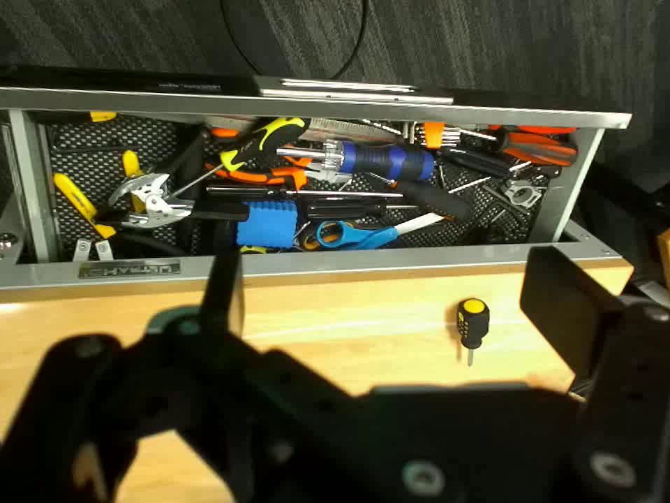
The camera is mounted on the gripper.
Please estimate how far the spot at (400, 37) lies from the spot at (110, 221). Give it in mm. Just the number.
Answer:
1103
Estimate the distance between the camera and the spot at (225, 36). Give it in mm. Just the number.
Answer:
1228
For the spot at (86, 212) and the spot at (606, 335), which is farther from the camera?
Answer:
spot at (86, 212)
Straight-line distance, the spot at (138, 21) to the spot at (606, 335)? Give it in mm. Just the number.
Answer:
1282
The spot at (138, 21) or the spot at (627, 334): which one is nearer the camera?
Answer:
spot at (627, 334)
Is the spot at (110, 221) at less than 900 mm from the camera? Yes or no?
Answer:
Yes.
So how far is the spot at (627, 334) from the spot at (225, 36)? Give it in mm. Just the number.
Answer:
1280
